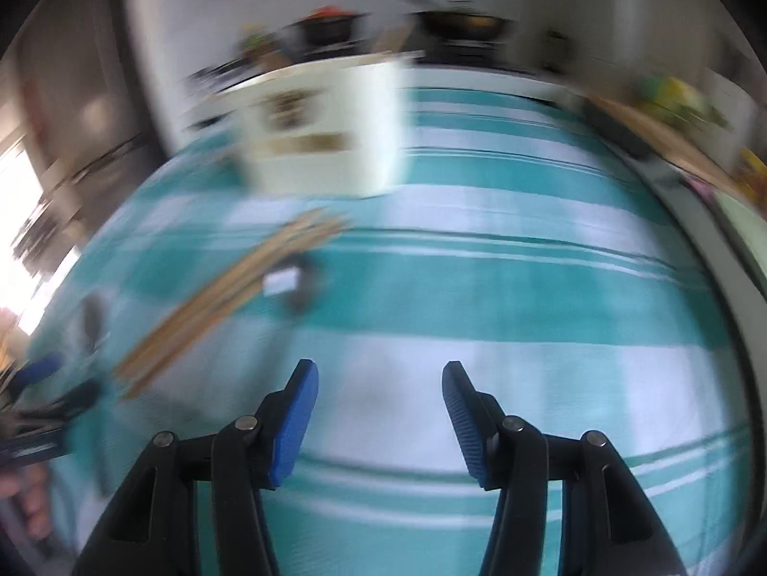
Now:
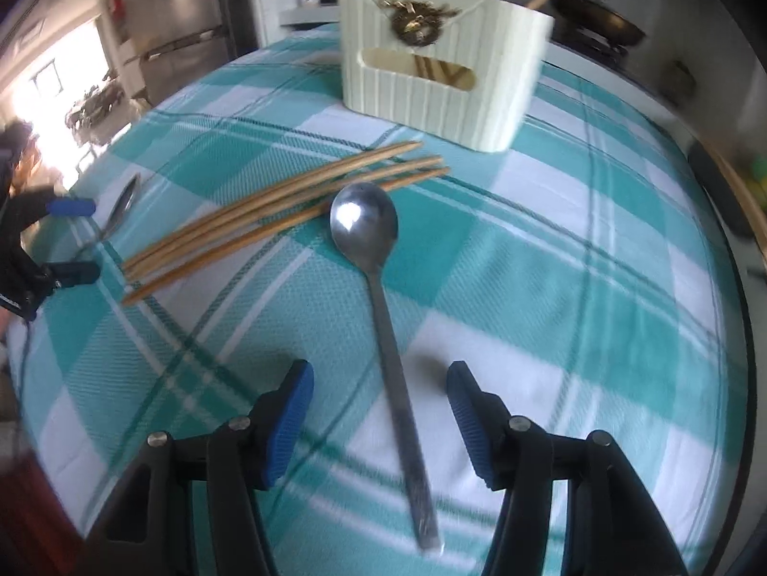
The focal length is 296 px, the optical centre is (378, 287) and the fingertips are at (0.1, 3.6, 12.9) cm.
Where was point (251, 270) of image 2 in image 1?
[221, 346]
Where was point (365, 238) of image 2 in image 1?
[299, 295]
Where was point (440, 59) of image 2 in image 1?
[320, 133]
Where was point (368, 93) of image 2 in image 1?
[274, 178]
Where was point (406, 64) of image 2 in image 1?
[296, 145]
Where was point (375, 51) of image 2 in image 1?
[268, 142]
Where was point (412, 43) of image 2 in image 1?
[294, 127]
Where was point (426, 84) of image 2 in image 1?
[317, 157]
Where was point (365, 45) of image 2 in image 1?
[258, 140]
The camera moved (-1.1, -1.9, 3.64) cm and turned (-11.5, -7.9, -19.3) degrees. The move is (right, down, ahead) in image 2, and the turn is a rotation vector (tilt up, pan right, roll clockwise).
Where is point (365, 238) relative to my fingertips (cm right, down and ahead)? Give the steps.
Match in image 1: (299, 295)
Lens distortion: small
Corrected for the turn = (299, 295) rotated by (11.5, 7.9, 19.3) degrees = (351, 217)
Shift in y = 217 − 238 = -21 px
Pixels from centre = 217 − 287 = -70 px
Depth = (focal length × move down − pixels from centre × move ahead) / shift = (296 × (-1.9) − (-70) × 3.64) / (-21) = (-562.4 − (-254.8)) / (-21) = -307.6 / (-21) = 14.6 cm
Right of the camera = (x − centre x) × depth / focal length = (365 − 378) × 14.6 / 296 = -0.6 cm
Down from the camera = (y − centre y) × depth / focal length = (238 − 287) × 14.6 / 296 = -2.4 cm
Offset = (right, down, depth) − fingertips = (-0.6, -2.4, 14.6) − (0.1, 3.6, 12.9) = (-0.7, -6.0, 1.7) cm
Is that point where the fingertips would close? no
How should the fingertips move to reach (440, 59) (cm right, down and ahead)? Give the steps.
Match in image 1: (320, 133)
Lens distortion: too large to triangulate
Estimated depth ≈ 15.5 cm
Right of the camera ≈ 4.3 cm
Down from the camera ≈ -15.7 cm
Offset = (right, down, depth) − fingertips = (4.3, -15.7, 15.5) − (0.1, 3.6, 12.9) = (4.2, -19.3, 2.6) cm
Is that point where the fingertips would close? no
